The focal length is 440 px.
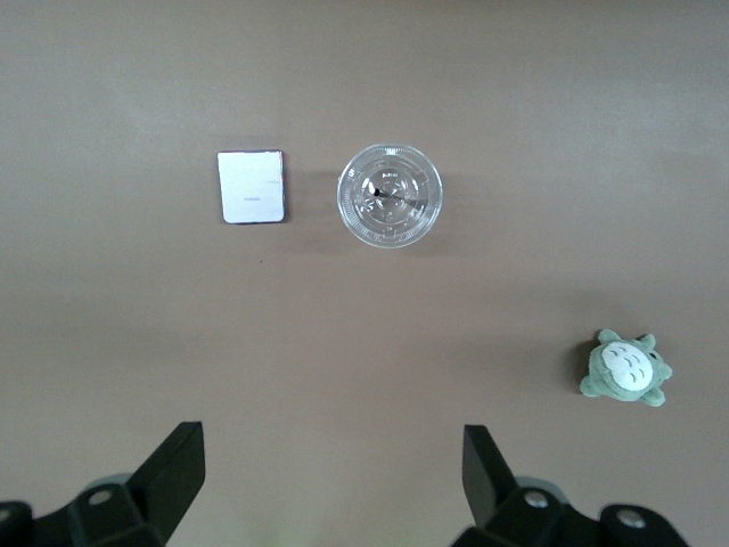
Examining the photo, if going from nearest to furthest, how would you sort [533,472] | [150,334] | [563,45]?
[563,45]
[150,334]
[533,472]

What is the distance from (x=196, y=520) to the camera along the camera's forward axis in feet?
2.12

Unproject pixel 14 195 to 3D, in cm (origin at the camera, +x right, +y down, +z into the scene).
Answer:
(-44.4, -10.0, 54.9)

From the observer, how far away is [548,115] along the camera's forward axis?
1.751 ft

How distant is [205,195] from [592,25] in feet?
1.67

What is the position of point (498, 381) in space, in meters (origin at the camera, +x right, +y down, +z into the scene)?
(0.180, 0.145, 0.604)

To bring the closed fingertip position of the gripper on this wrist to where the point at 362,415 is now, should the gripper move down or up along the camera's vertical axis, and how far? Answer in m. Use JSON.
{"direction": "down", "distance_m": 0.135}

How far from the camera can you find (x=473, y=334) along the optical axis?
590 mm

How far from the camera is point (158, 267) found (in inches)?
22.38

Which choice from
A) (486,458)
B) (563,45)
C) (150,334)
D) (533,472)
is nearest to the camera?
(486,458)

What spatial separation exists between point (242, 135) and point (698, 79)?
0.56 meters

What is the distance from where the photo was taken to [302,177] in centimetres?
54.7

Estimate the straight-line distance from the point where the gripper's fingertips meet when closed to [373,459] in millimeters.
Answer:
507

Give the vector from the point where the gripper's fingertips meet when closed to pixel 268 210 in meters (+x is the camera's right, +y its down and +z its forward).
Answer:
(-0.112, -0.141, 0.384)

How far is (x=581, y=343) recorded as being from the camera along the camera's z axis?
0.59 m

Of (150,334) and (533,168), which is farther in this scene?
(150,334)

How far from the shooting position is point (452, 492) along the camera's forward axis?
639 mm

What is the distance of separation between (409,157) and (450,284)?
0.712ft

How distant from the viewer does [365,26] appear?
512mm

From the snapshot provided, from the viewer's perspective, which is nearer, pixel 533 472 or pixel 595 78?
pixel 595 78

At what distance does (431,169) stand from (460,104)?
0.553 feet

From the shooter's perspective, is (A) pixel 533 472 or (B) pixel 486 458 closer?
(B) pixel 486 458

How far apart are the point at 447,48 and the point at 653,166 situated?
296 millimetres

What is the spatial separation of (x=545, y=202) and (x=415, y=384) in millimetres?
294

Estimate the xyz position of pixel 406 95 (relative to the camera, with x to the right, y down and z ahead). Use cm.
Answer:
(4.6, -21.6, 52.8)

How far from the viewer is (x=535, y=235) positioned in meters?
0.56

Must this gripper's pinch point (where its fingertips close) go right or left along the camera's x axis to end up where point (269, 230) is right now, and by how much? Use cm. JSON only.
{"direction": "left", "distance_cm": 11.4}
